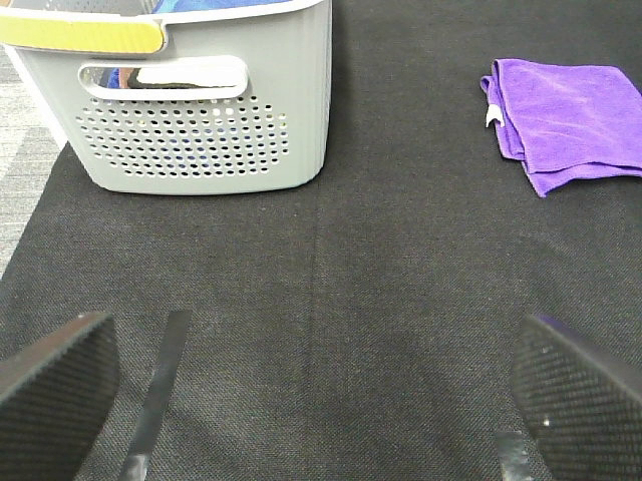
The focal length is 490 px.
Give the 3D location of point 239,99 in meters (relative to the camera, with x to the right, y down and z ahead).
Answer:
(-0.061, -0.090, 0.375)

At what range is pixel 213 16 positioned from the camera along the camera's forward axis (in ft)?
1.029

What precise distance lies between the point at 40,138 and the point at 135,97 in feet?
3.677

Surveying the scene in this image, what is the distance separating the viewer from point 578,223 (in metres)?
0.427

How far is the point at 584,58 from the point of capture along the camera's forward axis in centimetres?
56.8

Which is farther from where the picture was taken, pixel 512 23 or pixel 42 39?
pixel 512 23

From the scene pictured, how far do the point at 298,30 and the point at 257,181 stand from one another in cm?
15.5

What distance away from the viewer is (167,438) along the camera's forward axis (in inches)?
12.94

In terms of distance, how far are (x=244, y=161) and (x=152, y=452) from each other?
23.1cm

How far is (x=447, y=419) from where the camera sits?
32.9cm

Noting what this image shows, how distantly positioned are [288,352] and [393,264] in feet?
0.371

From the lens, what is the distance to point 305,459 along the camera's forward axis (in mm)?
318

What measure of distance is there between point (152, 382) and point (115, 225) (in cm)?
16.1

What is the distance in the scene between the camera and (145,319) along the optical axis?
390 millimetres

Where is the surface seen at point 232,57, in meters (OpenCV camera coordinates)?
(-0.060, -0.111, 0.344)

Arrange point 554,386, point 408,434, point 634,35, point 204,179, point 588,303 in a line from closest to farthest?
1. point 554,386
2. point 408,434
3. point 588,303
4. point 204,179
5. point 634,35

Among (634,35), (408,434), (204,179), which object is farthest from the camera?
(634,35)

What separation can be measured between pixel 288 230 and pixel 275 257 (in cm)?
3.0

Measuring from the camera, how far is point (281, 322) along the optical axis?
0.381 metres

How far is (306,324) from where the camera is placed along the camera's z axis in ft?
1.243

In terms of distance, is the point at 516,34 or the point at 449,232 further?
the point at 516,34

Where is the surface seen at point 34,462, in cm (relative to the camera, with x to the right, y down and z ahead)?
(-4.8, 4.1, 8.4)
